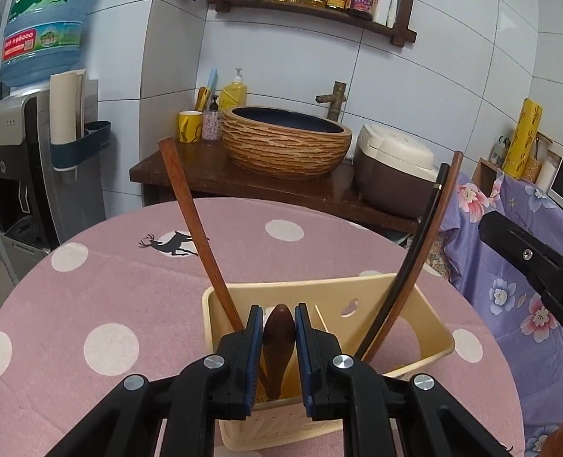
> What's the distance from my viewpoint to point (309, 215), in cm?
54.8
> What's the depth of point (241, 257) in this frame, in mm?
401
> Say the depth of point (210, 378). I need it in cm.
6.5
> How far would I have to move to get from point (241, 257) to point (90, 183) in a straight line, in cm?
61.7
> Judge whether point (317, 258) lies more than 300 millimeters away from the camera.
Yes.
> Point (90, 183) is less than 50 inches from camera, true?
Yes.
